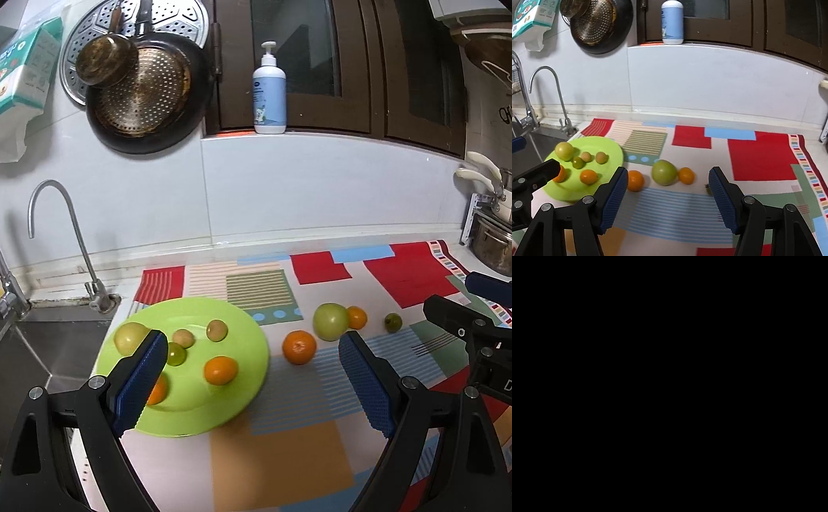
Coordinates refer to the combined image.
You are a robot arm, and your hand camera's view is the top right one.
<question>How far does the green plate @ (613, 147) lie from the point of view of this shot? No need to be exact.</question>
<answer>Roughly 37cm.</answer>
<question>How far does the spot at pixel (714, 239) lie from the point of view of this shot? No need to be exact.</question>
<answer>Roughly 19cm.</answer>
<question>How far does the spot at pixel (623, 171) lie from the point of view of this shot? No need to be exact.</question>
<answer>Roughly 11cm.</answer>
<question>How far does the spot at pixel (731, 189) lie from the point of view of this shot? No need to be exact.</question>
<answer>Roughly 8cm.</answer>
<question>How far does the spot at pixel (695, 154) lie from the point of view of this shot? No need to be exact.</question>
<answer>Roughly 38cm.</answer>
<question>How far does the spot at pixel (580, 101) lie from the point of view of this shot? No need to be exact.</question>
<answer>Roughly 52cm.</answer>
